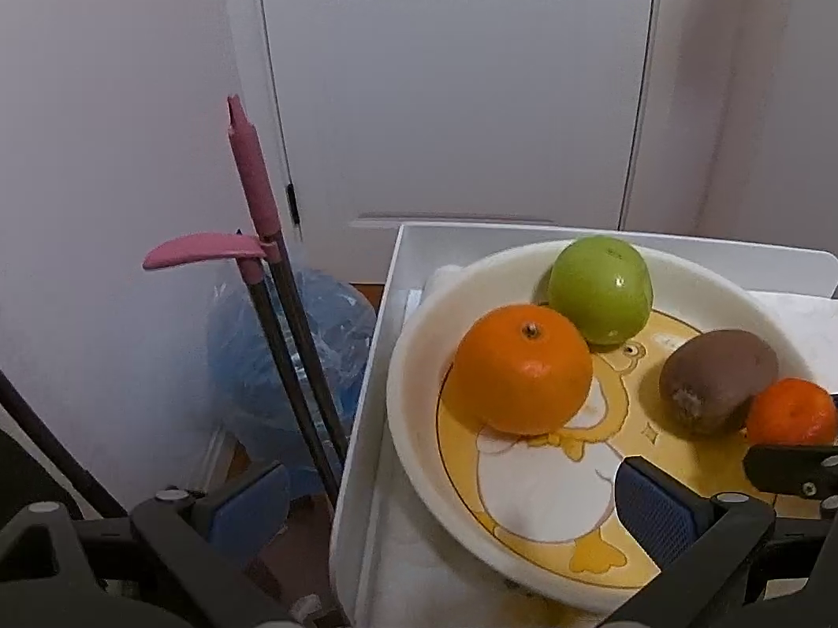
**Question:** Set the gripper width for the big orange at pixel (523, 366): how wide is it?
**Answer:** about 6 cm

**Question:** The white bowl or the big orange at pixel (523, 366): which one is farther away from the camera?
**Answer:** the white bowl

**Question:** Let me know the depth of the green apple.
**Answer:** about 26 cm

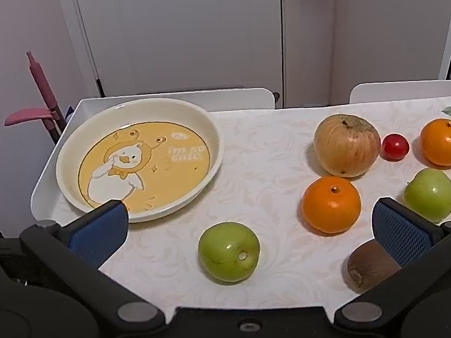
**Question:** Set the gripper width for the small green apple at pixel (228, 247): how wide is it?
**Answer:** about 5 cm

**Question:** The kiwi or the dish: which one is farther away from the camera?
**Answer:** the dish

**Question:** Let me know the depth of the small green apple at pixel (228, 247).
**Answer:** about 31 cm

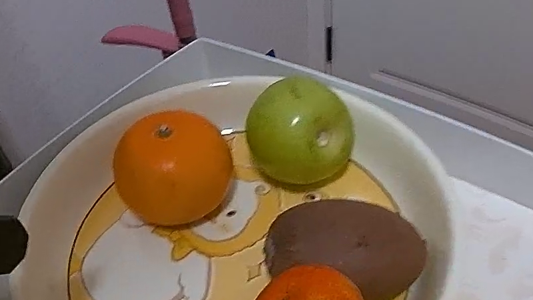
**Question:** Set the gripper width for the orange fruit at pixel (172, 164): how wide is it?
**Answer:** about 6 cm

**Question:** Let me know the depth of the plate.
**Answer:** about 22 cm

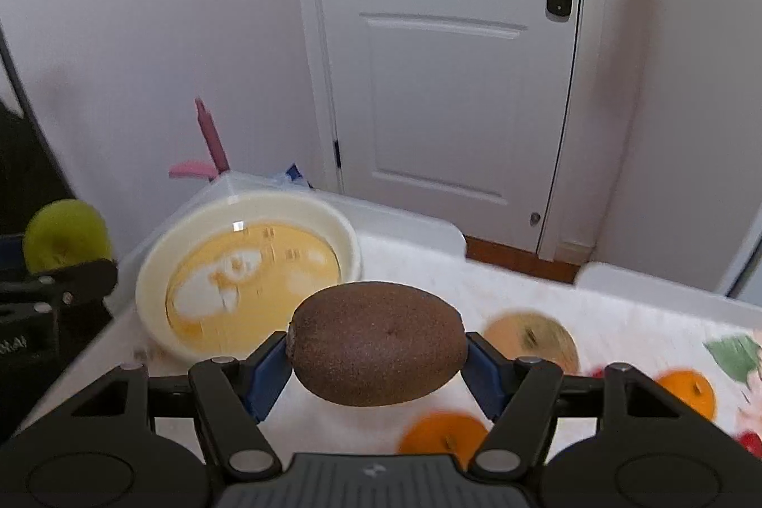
**Question:** Set the gripper width for the brown kiwi at pixel (362, 345): how wide is it?
**Answer:** about 5 cm

**Question:** Let me know the depth of the brown kiwi at pixel (362, 345).
**Answer:** about 12 cm

